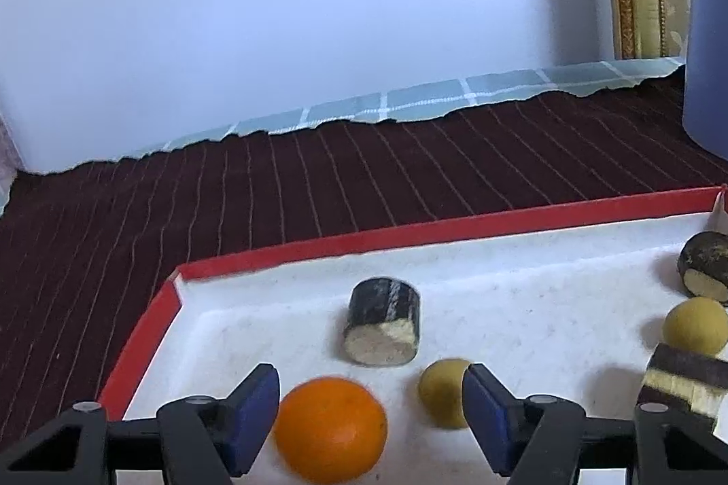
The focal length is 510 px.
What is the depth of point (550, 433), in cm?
8.6
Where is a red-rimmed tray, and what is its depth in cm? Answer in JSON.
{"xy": [376, 245], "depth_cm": 26.4}
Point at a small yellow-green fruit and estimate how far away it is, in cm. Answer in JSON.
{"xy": [447, 391], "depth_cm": 18.9}
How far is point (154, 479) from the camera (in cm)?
18.9
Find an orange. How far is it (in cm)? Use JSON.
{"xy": [330, 437], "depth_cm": 17.3}
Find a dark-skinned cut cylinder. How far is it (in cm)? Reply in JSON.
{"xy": [382, 322], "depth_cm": 21.3}
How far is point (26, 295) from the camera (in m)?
0.359
